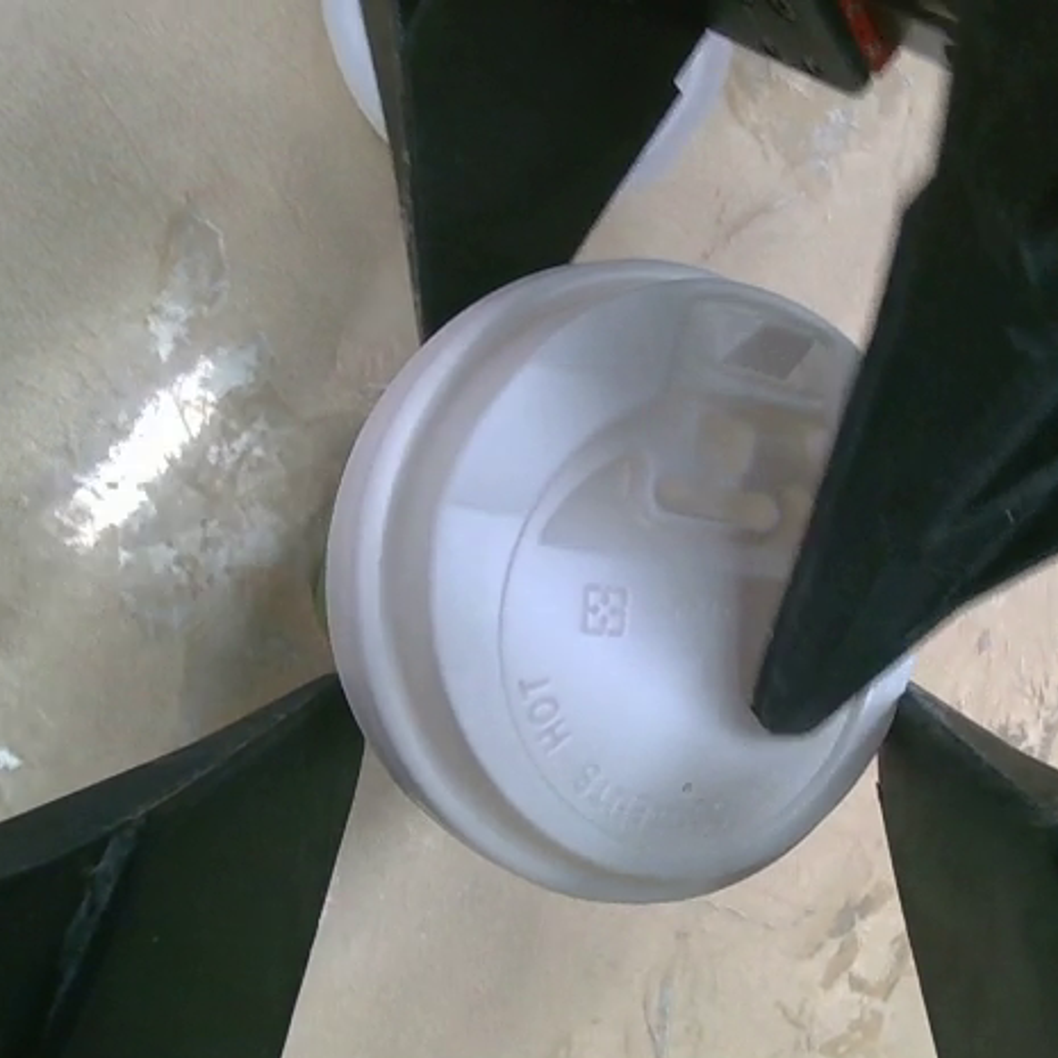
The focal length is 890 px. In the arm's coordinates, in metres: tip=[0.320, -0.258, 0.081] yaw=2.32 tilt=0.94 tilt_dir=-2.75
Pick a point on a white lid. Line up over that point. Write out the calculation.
White lid: at (583, 478)
Going straight down, the gripper lands at: (611, 699)
Gap right in the image: about -0.022 m
Gap up in the image: about 0.032 m
Image right, in the arm's axes = (cos(yaw), sin(yaw)) = (cos(2.32), sin(2.32)) = (-0.681, 0.732)
Image up, in the arm's axes = (-sin(yaw), cos(yaw)) = (-0.732, -0.681)
Move = gap right * image right + gap up * image up = -0.022 * (-0.681, 0.732) + 0.032 * (-0.732, -0.681) = (-0.008, -0.038) m
Goal = tip + move = (0.320, -0.258) + (-0.008, -0.038) = (0.312, -0.296) m
Distance to move = sqrt((-0.008)^2 + (-0.038)^2) = 0.039 m
Lined up to begin with (within 0.02 m)? 0.039 >= 0.02, so no
